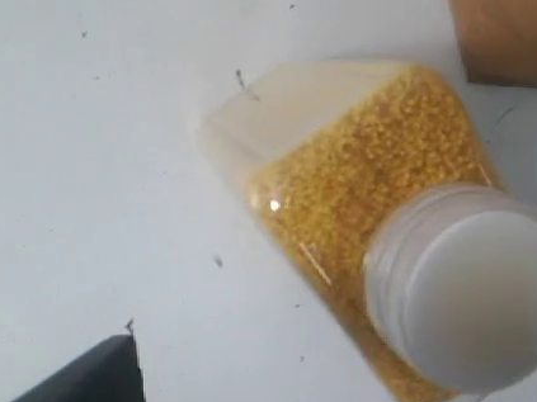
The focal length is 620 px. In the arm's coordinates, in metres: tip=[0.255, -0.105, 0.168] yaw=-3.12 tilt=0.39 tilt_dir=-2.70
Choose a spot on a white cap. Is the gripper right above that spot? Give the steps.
White cap: at (471, 275)
Spot straight below the gripper: (231, 221)
Gap right in the picture ≈ 0.020 m
Gap up in the picture ≈ 0.020 m, after correcting for the viewing angle (in raw pixels, the point is below the landing spot)
Picture right, in the arm's axes = (cos(yaw), sin(yaw)) = (cos(-3.12), sin(-3.12)) = (-1.000, -0.022)
Picture up, in the arm's axes = (-sin(yaw), cos(yaw)) = (0.022, -1.000)
Move = gap right × picture right + gap up × picture up = 0.020 × (-1.000, -0.022) + 0.020 × (0.022, -1.000) = (-0.020, -0.020) m
New position = tip + move = (0.255, -0.105) + (-0.020, -0.020) = (0.235, -0.125) m
Distance to move = √((-0.020)² + (-0.020)²) = 0.028 m
Lined up (within 0.02 m)? 0.028 ≥ 0.02, so no
